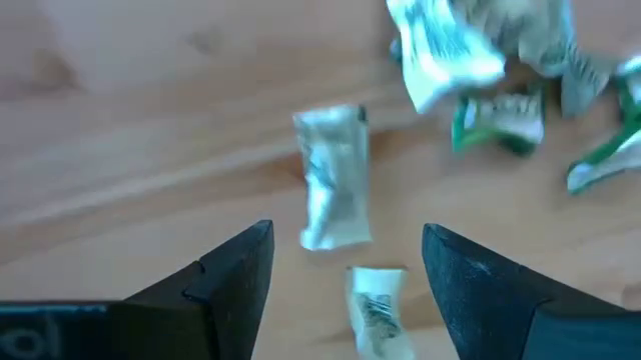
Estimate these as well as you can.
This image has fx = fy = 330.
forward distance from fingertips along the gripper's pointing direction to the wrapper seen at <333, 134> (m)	0.033
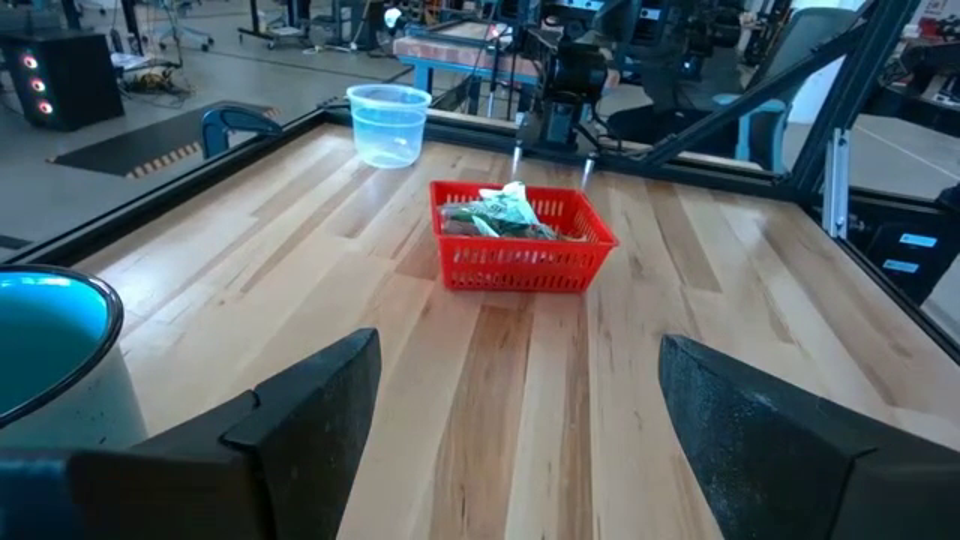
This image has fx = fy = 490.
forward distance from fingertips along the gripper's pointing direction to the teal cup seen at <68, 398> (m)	0.049
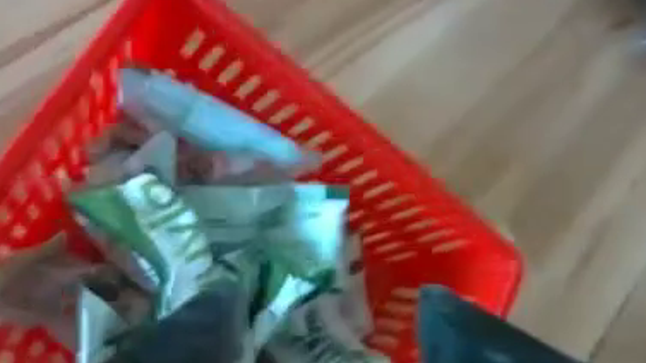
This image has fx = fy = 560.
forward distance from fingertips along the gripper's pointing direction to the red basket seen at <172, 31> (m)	0.076
